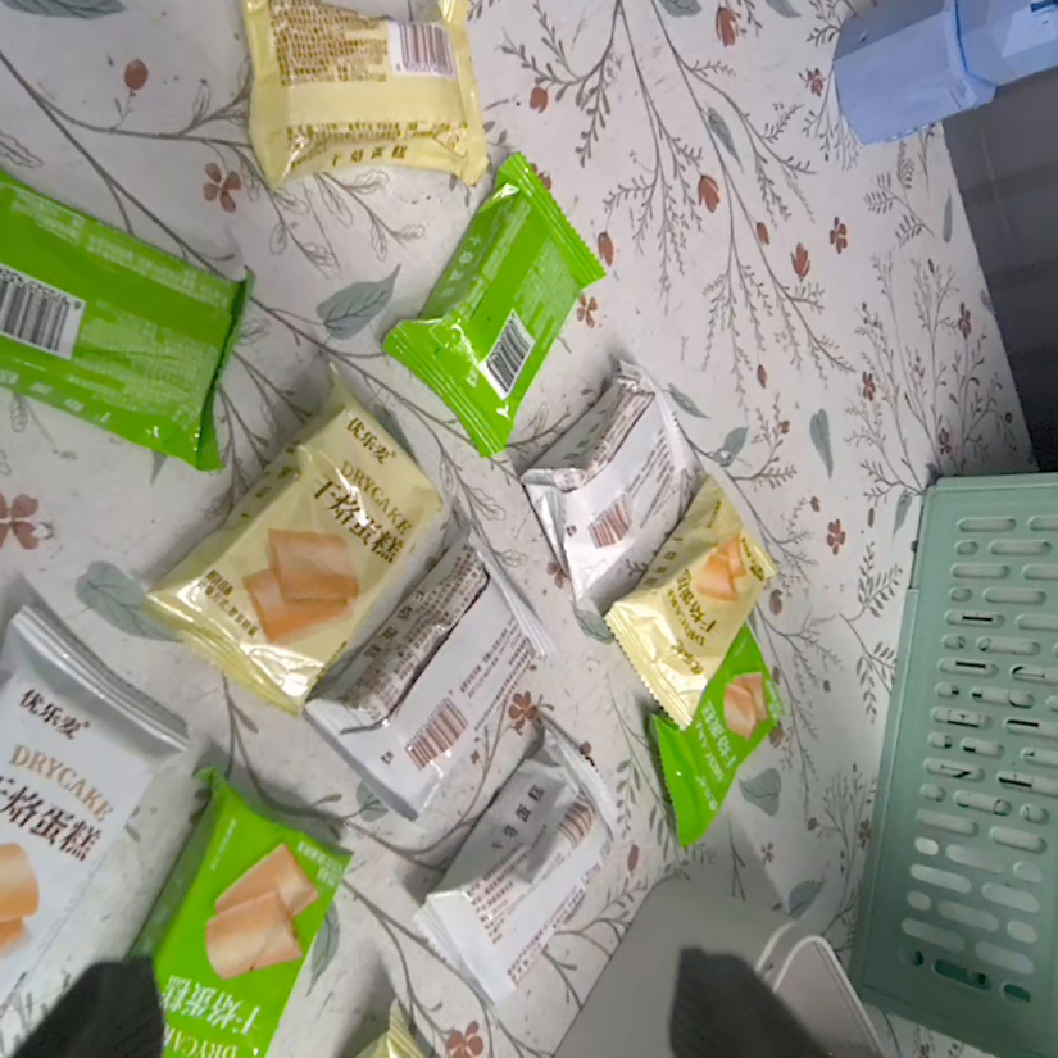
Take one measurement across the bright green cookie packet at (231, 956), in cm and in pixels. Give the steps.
Physical size ≈ 4.4 cm
Opposite edges: (146, 921), (295, 983)
Size in pixels = √((295 − 146)² + (983 − 921)²) = 161 px
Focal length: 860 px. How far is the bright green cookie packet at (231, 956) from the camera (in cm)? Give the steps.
Distance = focal length × physical size / size in pixels = 860 × 4.4 / 161 = 23.5 cm
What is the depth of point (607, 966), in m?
0.328
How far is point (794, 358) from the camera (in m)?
0.415
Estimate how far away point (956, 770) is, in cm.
42.7
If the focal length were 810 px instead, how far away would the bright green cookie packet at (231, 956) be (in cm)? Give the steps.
Distance = focal length × physical size / size in pixels = 810 × 4.4 / 161 = 22.1 cm
